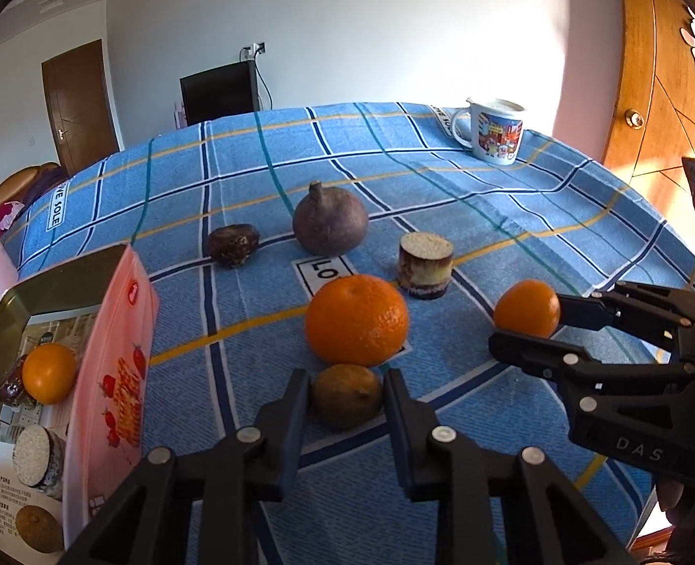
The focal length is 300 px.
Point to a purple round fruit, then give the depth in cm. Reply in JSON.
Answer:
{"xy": [330, 219], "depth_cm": 17.9}

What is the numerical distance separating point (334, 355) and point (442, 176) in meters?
0.271

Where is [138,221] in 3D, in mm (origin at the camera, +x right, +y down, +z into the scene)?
(-221, -69, 260)

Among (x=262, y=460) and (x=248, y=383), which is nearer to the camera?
(x=262, y=460)

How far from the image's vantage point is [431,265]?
16.2 cm

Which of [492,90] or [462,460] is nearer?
[462,460]

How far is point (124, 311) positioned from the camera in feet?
0.400

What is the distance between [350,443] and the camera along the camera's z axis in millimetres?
110

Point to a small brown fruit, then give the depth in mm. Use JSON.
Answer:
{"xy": [347, 406], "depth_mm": 106}

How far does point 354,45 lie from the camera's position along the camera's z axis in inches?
40.77

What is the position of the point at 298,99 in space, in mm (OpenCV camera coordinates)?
(-256, -967, 1359)

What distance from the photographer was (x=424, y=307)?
0.171 meters

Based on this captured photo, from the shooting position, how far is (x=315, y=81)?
124.4 cm

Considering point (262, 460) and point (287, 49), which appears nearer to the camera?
point (262, 460)

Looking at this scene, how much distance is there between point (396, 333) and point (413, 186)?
218 millimetres

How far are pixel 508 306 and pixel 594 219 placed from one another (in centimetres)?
28.4

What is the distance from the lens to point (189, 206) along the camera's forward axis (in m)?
0.277

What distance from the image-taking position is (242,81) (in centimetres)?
125.0

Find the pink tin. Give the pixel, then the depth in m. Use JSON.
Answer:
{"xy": [109, 359], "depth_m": 0.098}

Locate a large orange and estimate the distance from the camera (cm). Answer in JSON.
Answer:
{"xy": [357, 320], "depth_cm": 12.3}

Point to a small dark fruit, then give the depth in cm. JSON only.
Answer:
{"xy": [233, 245], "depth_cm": 18.7}

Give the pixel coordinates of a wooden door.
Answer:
[674,89]

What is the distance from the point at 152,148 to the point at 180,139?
42 mm
